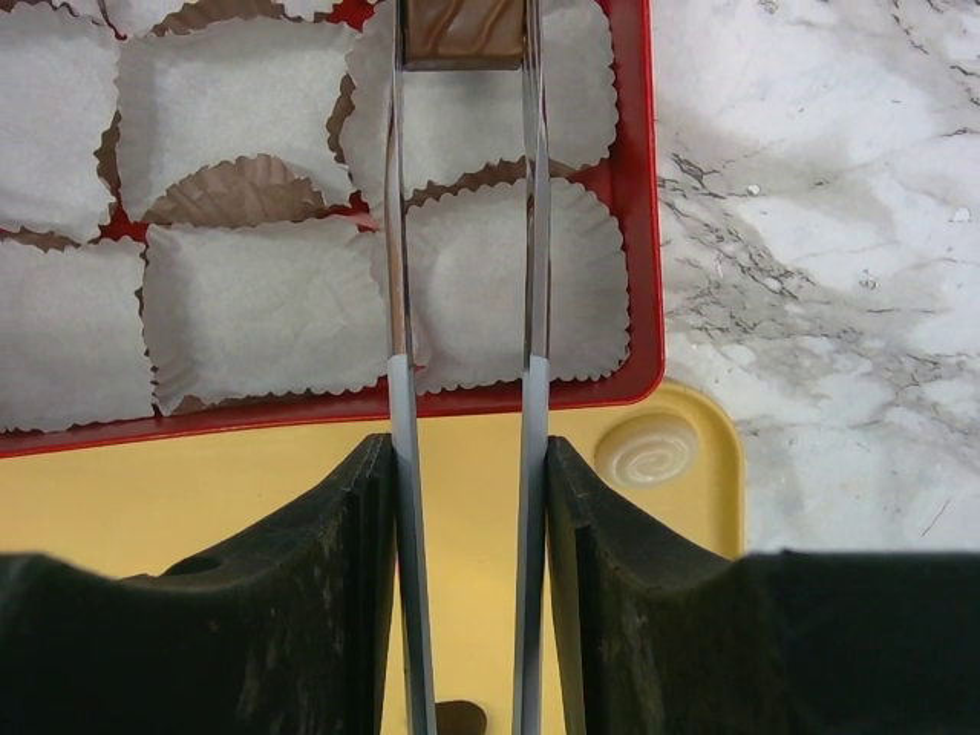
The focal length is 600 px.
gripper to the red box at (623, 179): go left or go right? right
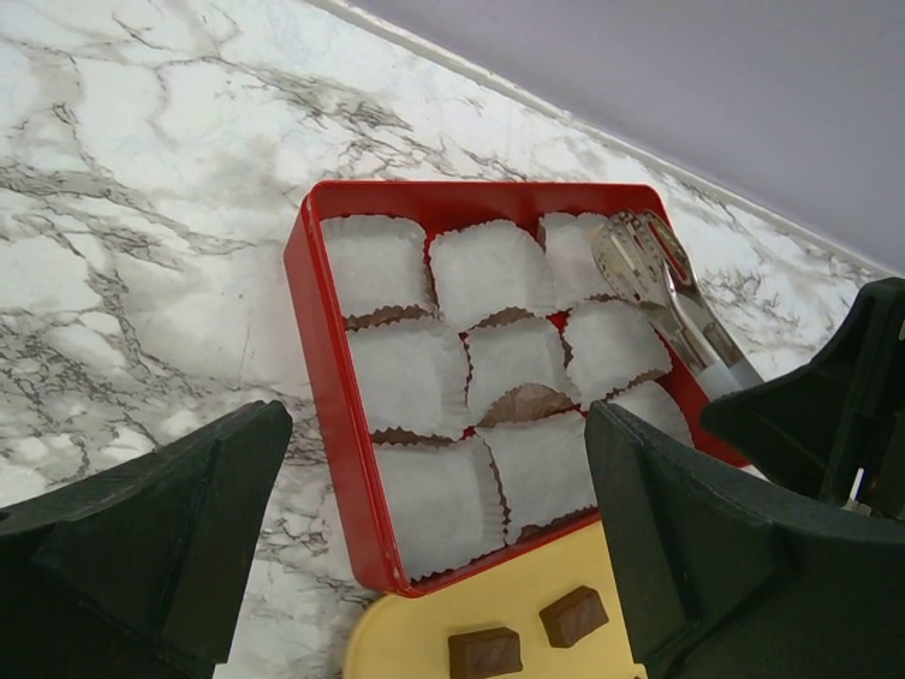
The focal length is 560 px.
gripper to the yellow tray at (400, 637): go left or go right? left
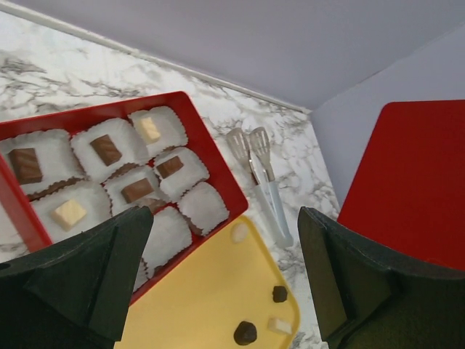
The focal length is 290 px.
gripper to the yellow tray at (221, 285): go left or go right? left
